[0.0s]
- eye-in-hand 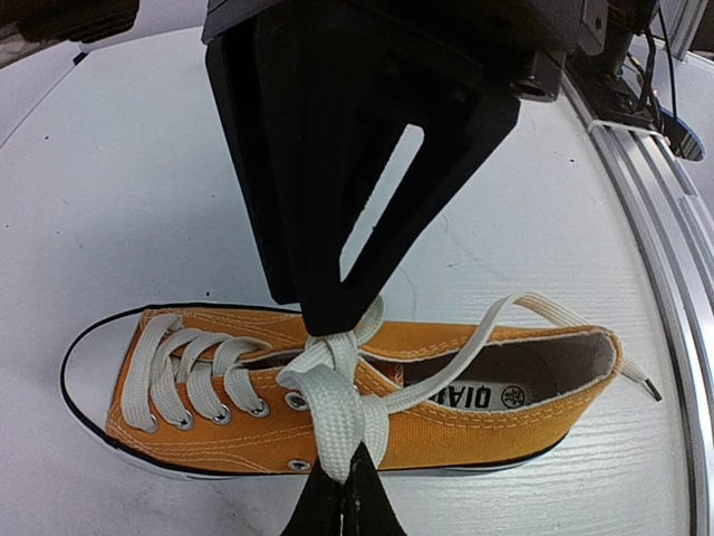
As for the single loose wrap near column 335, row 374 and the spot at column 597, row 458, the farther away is the spot at column 597, row 458.
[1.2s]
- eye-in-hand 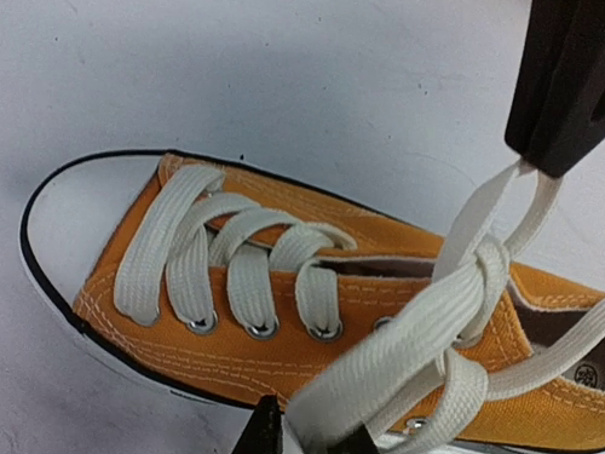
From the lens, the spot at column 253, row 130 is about 19.3 cm away.
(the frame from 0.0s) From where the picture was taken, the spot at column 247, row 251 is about 23.0 cm away.
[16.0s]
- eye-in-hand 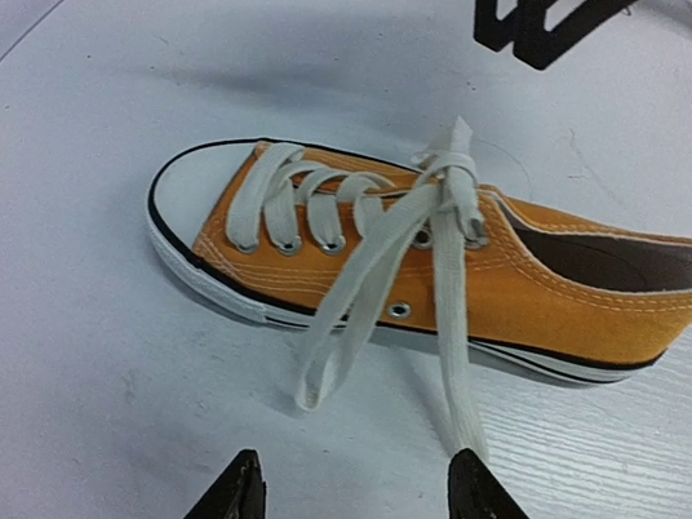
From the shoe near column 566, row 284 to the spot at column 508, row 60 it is 20.1 cm.
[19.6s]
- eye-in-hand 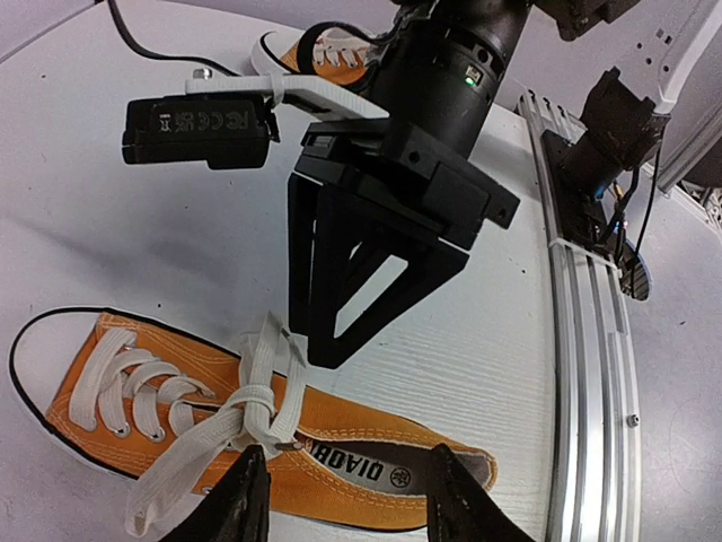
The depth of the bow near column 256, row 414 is 12.8 cm.
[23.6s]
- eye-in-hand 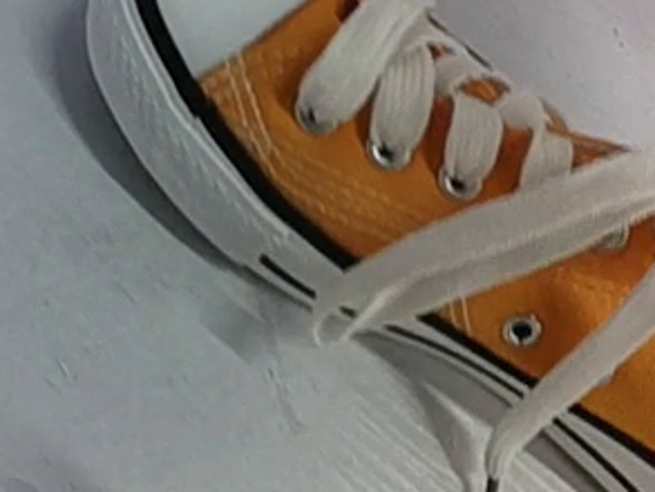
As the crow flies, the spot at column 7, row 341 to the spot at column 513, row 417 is 11.6 cm.
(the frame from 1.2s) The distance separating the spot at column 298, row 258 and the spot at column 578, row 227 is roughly 16.0 cm.
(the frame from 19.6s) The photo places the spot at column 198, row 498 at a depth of 16.6 cm.
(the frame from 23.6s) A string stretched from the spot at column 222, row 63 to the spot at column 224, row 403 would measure 7.6 cm.
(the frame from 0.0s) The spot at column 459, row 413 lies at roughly 11.7 cm from the camera.
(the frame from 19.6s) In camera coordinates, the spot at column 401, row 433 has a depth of 16.2 cm.
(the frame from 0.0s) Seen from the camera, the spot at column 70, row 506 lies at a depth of 14.1 cm.
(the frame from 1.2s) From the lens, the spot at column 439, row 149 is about 19.4 cm away.
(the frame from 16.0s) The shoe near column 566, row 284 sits 13.8 cm from the camera.
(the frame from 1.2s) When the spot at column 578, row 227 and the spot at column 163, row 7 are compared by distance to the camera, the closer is the spot at column 578, row 227.
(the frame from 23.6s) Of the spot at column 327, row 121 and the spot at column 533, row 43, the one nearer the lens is the spot at column 327, row 121.
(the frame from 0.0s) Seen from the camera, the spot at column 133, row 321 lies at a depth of 16.4 cm.
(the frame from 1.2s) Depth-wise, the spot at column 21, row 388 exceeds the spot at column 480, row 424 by 3.5 cm.
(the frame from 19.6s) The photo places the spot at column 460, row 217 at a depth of 13.7 cm.
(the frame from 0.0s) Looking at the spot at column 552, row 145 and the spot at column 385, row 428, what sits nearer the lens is the spot at column 385, row 428.
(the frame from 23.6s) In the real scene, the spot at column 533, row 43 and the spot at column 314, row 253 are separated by 14.4 cm, point to point.
